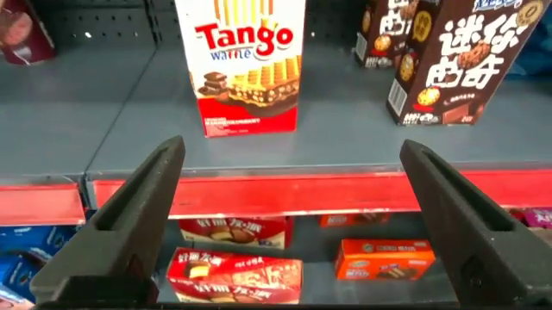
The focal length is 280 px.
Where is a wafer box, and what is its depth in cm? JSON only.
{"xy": [213, 276], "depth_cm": 46.6}
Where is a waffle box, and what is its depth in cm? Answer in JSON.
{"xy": [242, 34], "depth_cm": 21.9}
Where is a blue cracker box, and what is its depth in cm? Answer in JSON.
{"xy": [18, 269], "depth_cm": 47.2}
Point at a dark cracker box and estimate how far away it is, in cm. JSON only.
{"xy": [388, 16], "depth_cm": 33.5}
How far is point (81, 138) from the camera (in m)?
0.280
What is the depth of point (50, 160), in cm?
25.6
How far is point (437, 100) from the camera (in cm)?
27.1
